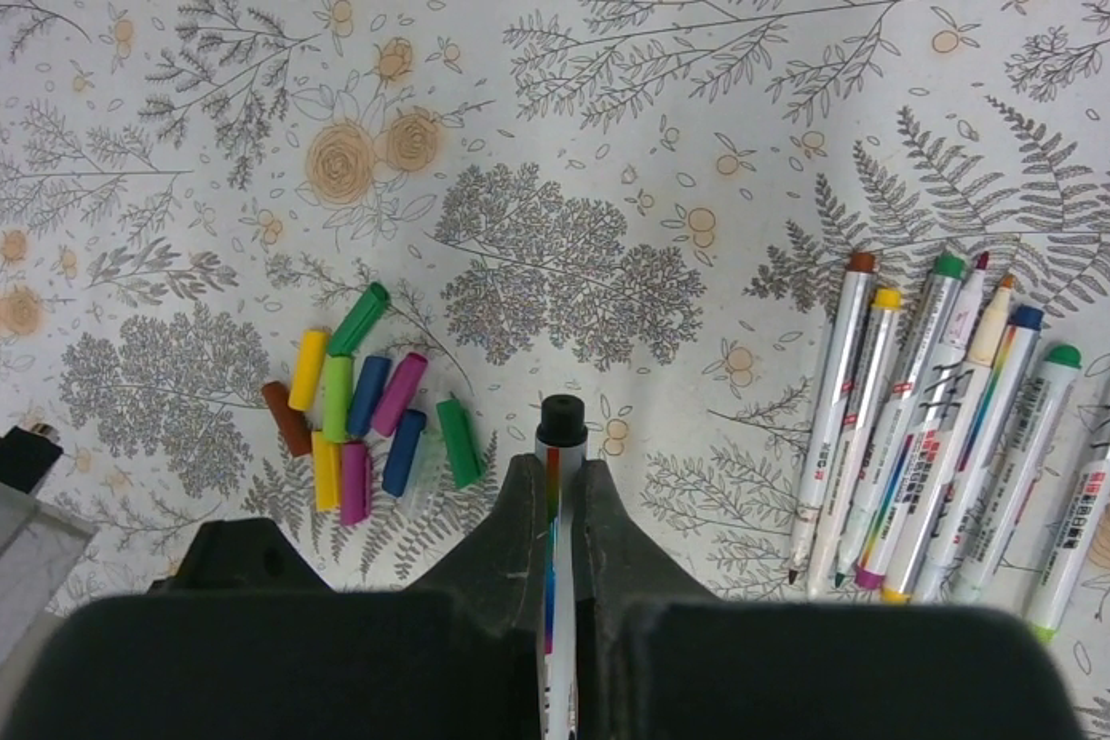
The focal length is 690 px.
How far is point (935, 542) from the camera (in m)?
0.26
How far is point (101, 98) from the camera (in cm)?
37.7
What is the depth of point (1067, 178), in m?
0.25
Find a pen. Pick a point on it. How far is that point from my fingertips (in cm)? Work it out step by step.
Where the fingertips would meet: at (565, 476), depth ≈ 14.9 cm
Pen: at (832, 387), depth ≈ 26.8 cm
Forward = object depth - fingertip depth = 26.8 - 14.9 = 11.9 cm
Right of the fingertips ≈ 10.4 cm
Down from the fingertips ≈ -2.0 cm
Distance = sqrt(forward^2 + right^2 + down^2) = sqrt(11.9^2 + 10.4^2 + (-2.0)^2) = 15.9 cm
